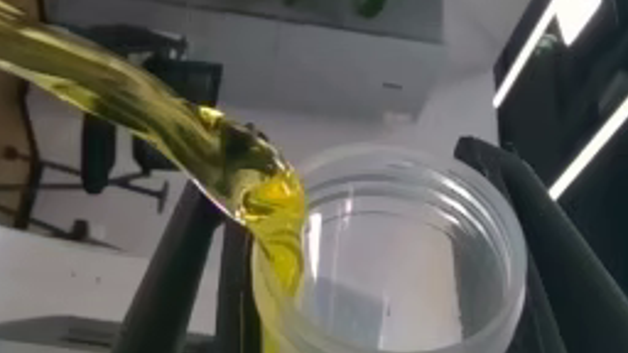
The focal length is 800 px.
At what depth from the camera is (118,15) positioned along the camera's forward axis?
3.36 meters

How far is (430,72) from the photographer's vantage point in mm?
3534

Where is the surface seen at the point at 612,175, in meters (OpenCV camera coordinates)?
(1.782, -0.006, 4.793)

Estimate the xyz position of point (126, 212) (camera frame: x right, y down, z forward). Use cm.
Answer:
(-81.0, 15.4, 342.4)

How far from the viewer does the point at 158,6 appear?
3285mm

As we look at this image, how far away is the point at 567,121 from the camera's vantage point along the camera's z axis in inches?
203.52

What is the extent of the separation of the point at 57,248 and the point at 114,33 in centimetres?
82.8

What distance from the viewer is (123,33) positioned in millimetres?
2523

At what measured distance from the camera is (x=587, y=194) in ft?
16.40

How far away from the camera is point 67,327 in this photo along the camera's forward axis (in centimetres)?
185.4

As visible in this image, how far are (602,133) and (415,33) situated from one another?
201.8 cm

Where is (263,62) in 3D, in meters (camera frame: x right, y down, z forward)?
(-0.222, -0.501, 3.522)

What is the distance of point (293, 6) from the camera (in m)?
3.32

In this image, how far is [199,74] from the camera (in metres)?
2.99

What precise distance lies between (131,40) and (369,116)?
1.52 metres
